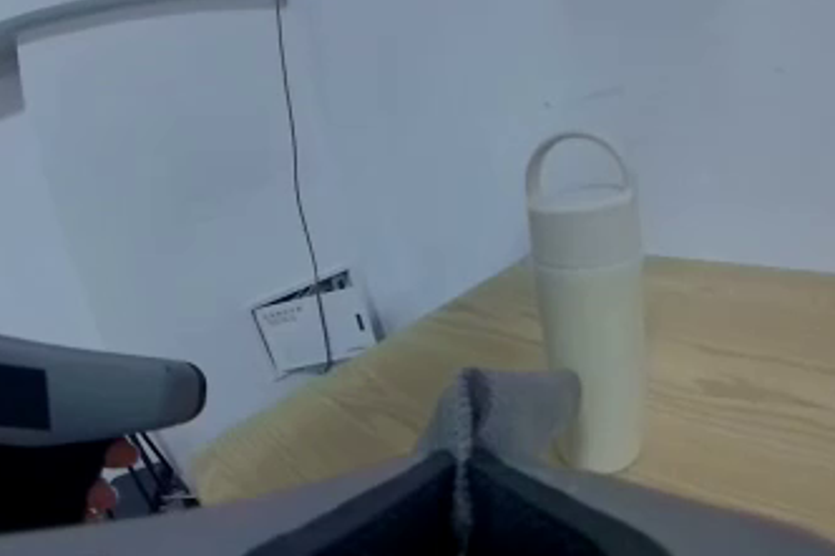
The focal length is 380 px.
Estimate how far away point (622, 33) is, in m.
0.445
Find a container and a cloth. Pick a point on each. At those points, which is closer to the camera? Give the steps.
Container: at (584, 300), depth ≈ 18.4 cm
Cloth: at (496, 413), depth ≈ 12.3 cm
Depths: 12.3 < 18.4
Answer: cloth
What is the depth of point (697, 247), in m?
0.486
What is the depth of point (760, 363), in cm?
27.3
